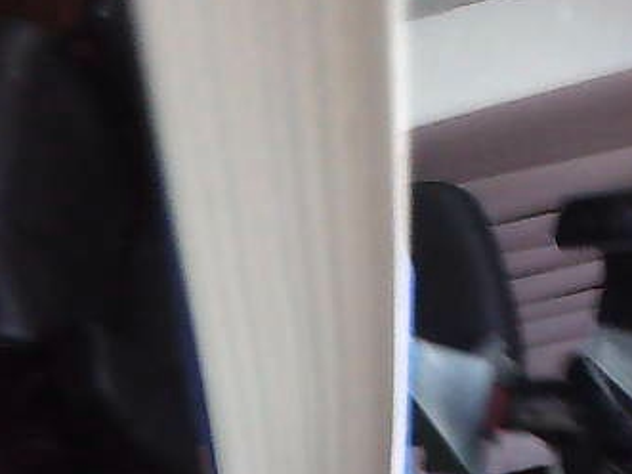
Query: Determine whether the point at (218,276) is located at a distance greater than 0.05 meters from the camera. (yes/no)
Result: yes
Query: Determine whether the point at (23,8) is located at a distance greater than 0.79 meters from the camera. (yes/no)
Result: yes
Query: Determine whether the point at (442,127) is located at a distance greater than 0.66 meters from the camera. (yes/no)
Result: yes
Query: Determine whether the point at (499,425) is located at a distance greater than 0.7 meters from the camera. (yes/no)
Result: no
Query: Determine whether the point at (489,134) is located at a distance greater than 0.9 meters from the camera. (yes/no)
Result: yes
